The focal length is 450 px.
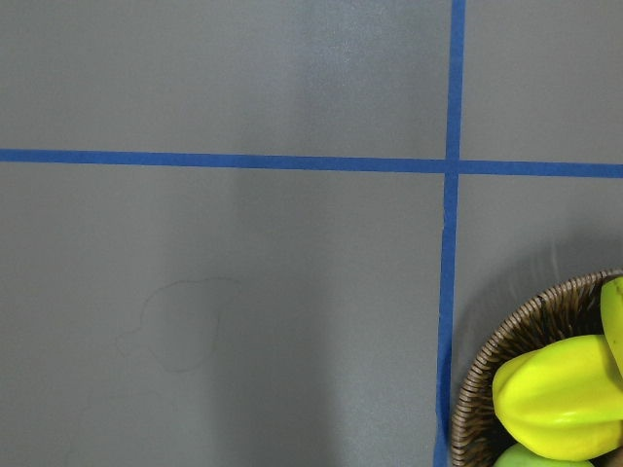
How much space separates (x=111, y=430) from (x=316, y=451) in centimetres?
16.0

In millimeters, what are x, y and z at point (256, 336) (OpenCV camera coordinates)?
(-42, 79, 341)

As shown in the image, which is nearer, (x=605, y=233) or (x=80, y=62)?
(x=605, y=233)

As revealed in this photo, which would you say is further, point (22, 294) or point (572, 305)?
point (22, 294)

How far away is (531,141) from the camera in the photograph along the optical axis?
0.328 metres

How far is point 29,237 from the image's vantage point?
357 millimetres

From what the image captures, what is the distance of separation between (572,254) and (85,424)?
1.280 feet

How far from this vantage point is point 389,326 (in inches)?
13.11

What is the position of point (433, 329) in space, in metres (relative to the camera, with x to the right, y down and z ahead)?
(0.090, 0.072, 0.330)

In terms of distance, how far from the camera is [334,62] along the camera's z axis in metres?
0.341

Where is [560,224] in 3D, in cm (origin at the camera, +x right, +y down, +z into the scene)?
(18.0, -0.6, 32.5)

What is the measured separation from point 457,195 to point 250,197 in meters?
0.154

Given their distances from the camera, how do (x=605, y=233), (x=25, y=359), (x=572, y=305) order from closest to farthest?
(x=572, y=305) → (x=605, y=233) → (x=25, y=359)

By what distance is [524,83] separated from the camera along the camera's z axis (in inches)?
12.98

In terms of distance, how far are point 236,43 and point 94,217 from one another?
0.575 ft

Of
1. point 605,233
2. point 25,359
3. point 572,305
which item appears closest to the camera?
point 572,305

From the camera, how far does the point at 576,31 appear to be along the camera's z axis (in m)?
0.328

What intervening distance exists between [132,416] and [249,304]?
0.127 m

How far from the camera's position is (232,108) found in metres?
0.347

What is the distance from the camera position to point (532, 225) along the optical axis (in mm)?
327

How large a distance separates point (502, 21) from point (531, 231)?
0.156m

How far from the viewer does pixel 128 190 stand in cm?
35.1
